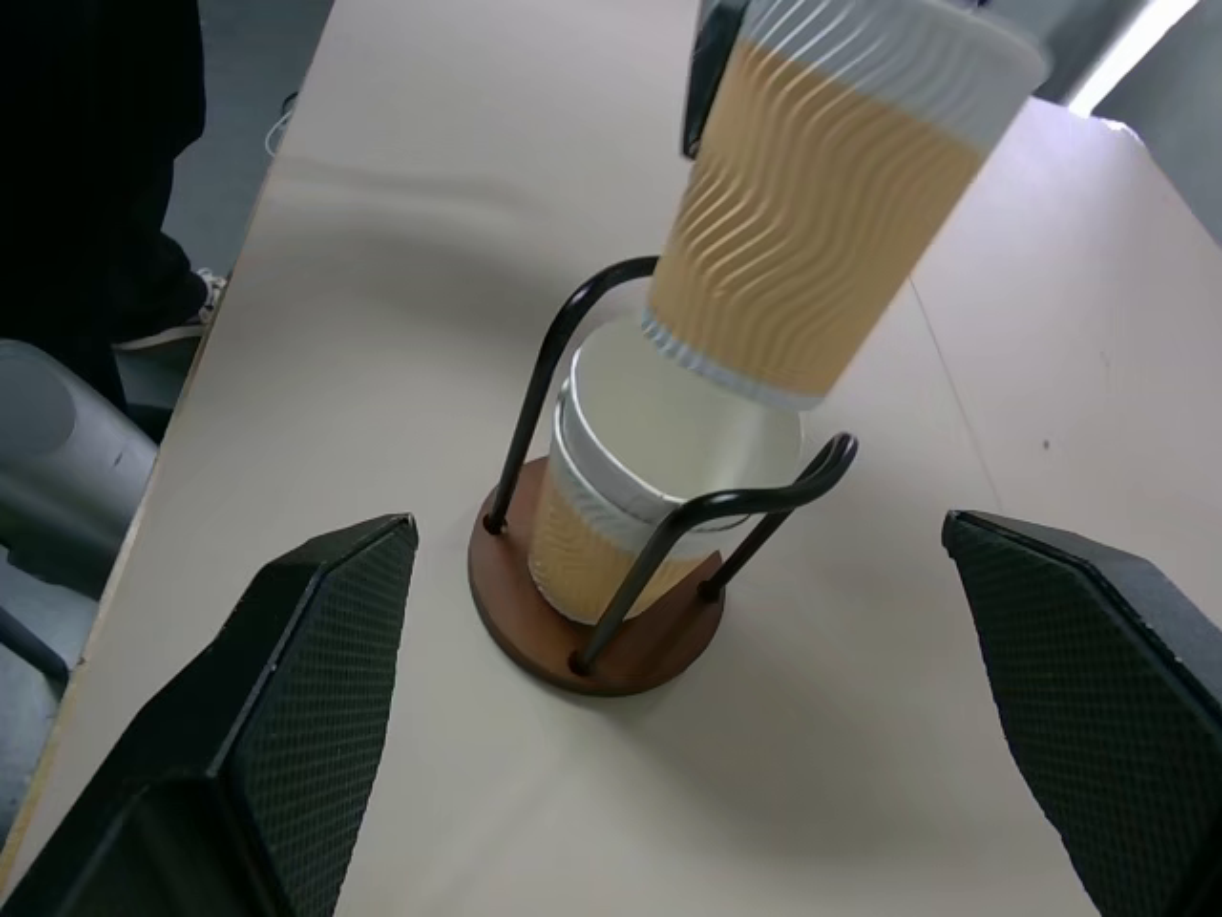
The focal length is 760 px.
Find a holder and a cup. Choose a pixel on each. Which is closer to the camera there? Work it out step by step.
Holder: at (617, 658), depth ≈ 28.1 cm
Cup: at (860, 113), depth ≈ 13.9 cm
Depths: 13.9 < 28.1
Closer to the camera: cup
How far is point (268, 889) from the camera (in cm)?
6.1
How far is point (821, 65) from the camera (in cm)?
13.8
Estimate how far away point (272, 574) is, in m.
0.08
